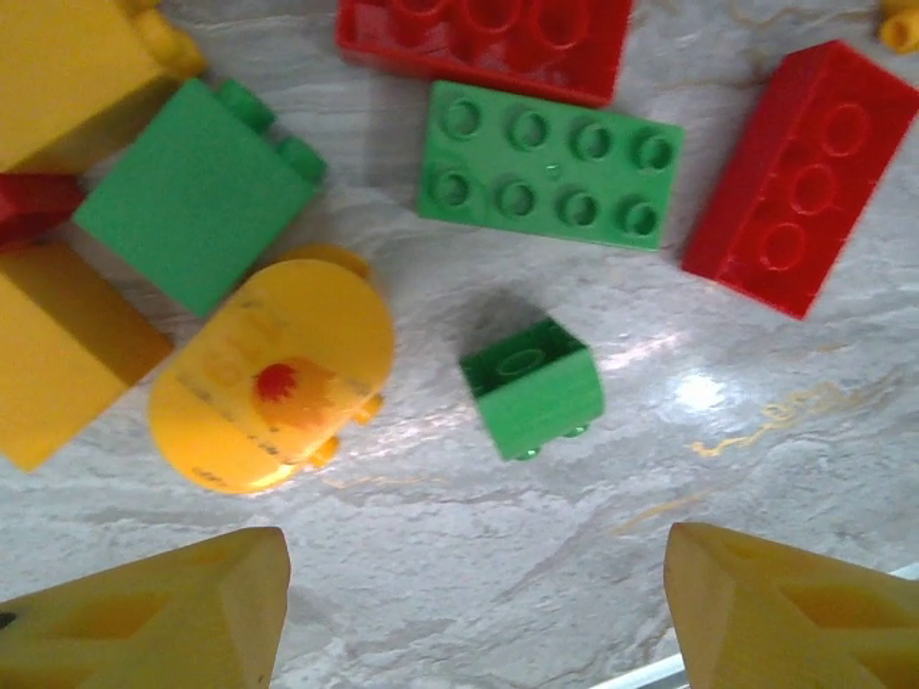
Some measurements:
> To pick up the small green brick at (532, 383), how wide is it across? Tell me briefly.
It's about 3.1 cm across.
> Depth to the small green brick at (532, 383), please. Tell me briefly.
The depth is 13.8 cm.
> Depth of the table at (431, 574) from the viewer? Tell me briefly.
I'd say 18.7 cm.
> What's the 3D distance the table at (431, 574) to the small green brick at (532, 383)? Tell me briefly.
It comes to 8.7 cm.
